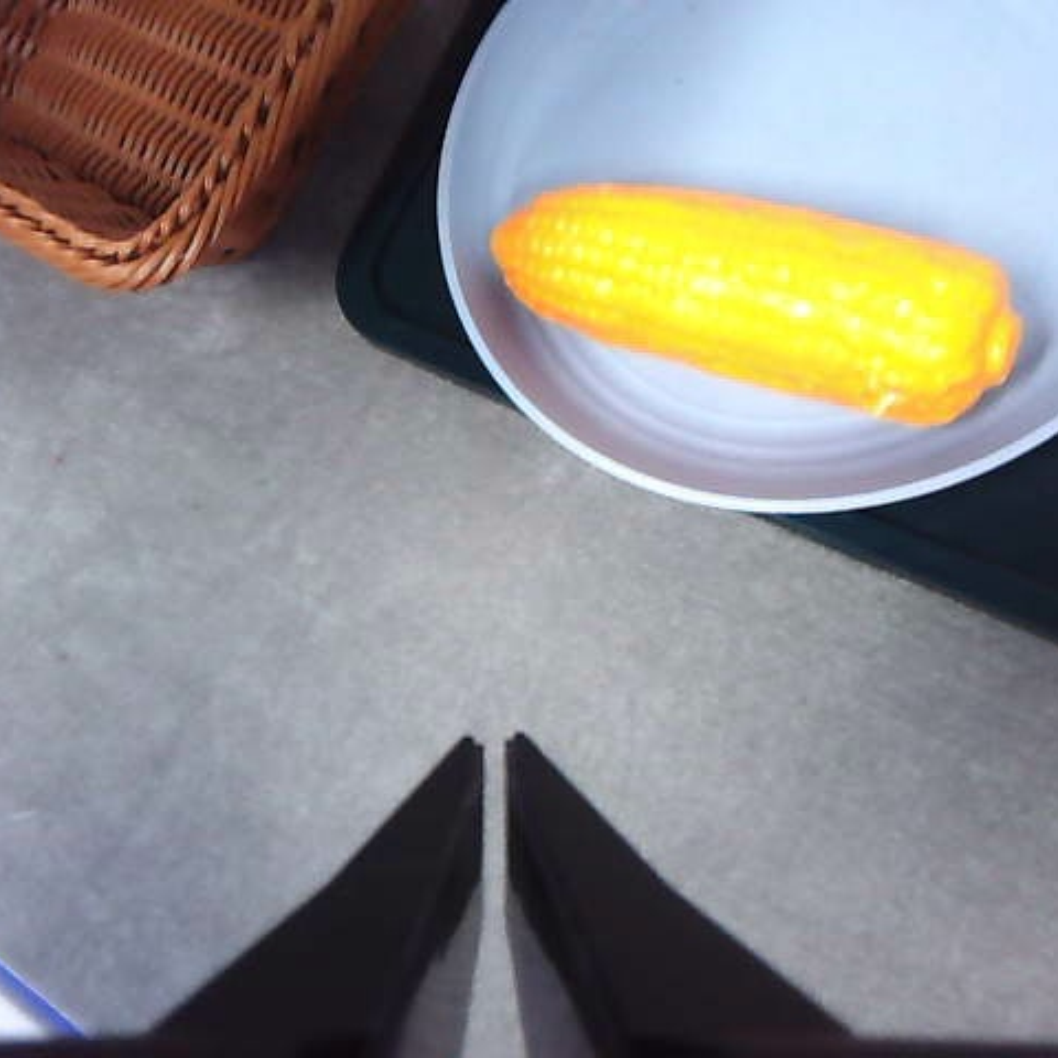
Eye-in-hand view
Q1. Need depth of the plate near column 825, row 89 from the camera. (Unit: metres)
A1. 0.290 m

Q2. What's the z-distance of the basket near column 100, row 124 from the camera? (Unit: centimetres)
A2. 35.7 cm

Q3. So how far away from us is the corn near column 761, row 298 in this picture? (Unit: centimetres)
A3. 24.1 cm

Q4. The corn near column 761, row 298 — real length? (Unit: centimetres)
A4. 13.6 cm

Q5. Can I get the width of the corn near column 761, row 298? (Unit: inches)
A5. 1.7 in

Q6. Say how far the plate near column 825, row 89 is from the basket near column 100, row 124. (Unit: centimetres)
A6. 24.7 cm

